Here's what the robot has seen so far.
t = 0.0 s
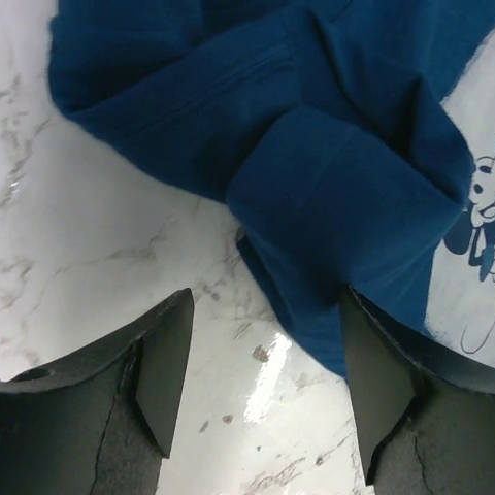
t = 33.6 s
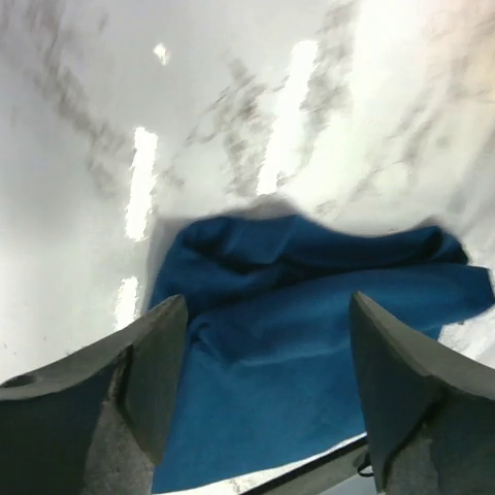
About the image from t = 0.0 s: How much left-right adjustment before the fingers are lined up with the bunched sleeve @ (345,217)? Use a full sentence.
For the fingers to line up with the bunched sleeve @ (345,217), the hand should shift 2.8 centimeters right.
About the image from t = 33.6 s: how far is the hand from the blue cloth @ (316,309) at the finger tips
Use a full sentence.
Measured at the fingertips, my distance to the blue cloth @ (316,309) is 6.5 centimeters.
